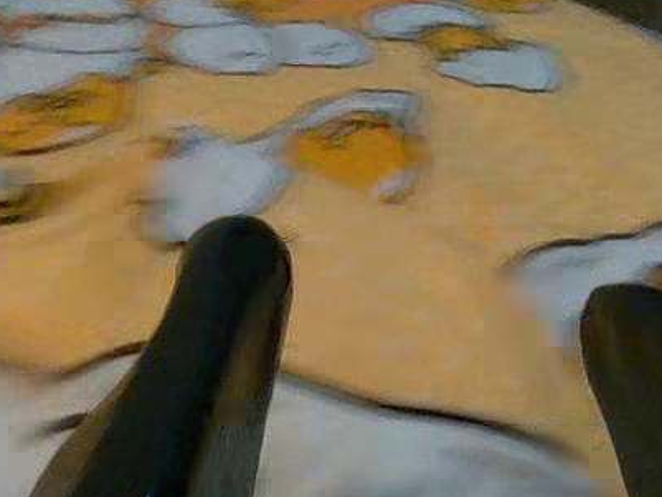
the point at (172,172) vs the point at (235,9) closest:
The point at (172,172).
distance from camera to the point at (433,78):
59.9 cm.
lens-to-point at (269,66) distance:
62.3 cm.
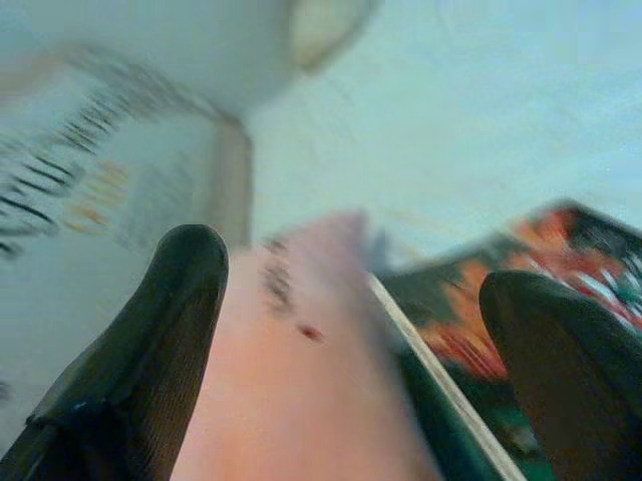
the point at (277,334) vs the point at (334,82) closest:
The point at (277,334).
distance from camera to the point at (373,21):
82.8 cm.
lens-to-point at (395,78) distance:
60.6 cm.
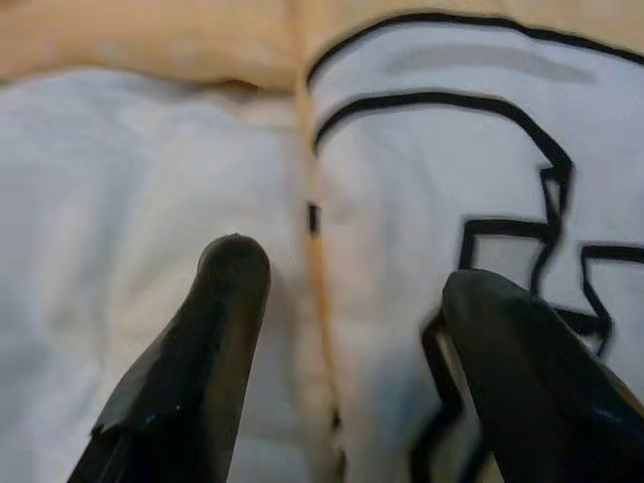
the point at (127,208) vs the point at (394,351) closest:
The point at (394,351).
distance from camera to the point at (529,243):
11.3 cm.
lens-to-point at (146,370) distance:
6.3 cm.
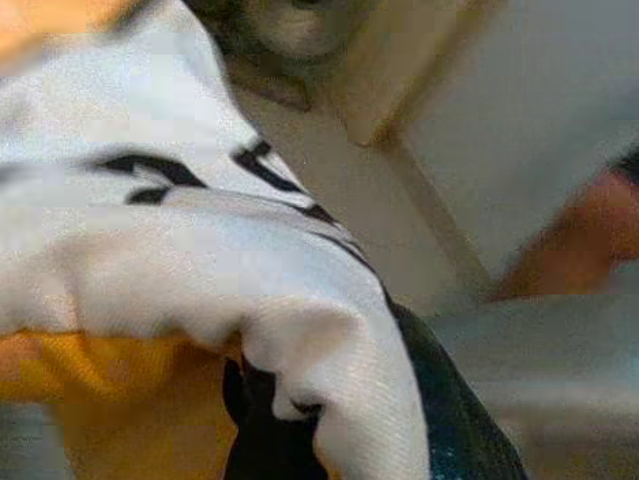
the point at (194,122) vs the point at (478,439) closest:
The point at (478,439).
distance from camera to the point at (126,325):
6.6 cm.
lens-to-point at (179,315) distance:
6.3 cm.
